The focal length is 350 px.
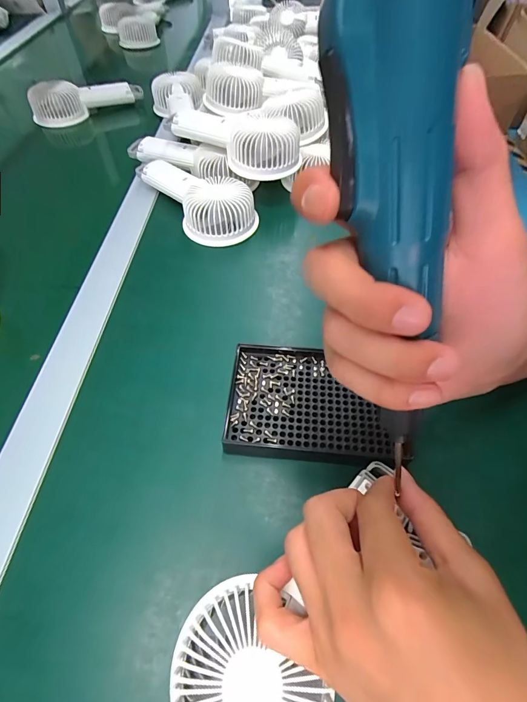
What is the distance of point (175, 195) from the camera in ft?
1.390

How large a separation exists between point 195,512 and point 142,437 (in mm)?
72

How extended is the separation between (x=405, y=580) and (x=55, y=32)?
134.6cm

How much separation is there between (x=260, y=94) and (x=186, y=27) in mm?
911

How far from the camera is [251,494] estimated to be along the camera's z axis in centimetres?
25.7

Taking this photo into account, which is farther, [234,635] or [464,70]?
[234,635]

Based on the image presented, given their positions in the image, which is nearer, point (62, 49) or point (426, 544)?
point (426, 544)

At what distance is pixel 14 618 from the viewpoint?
0.213 m

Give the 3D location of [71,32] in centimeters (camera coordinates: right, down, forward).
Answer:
(-51.2, -84.8, 92.8)

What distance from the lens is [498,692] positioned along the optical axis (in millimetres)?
127

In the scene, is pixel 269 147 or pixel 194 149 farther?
pixel 194 149

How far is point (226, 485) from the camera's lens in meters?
0.260

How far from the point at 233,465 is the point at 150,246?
25.9 centimetres

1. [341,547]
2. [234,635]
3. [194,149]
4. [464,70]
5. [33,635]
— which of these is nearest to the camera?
[464,70]

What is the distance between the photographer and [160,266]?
1.233 feet

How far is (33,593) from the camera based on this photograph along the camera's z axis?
0.220m

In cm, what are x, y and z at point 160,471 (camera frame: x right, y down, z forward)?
(-7.8, 9.0, 26.2)

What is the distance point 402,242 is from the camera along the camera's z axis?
124 millimetres

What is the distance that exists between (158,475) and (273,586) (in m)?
0.119

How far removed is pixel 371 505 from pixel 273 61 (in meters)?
0.647

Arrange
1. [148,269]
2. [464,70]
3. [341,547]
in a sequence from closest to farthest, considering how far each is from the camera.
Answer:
[464,70] → [341,547] → [148,269]

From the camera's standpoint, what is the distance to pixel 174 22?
104.0 centimetres

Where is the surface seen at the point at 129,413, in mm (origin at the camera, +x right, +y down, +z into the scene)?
(-109, 51, 283)
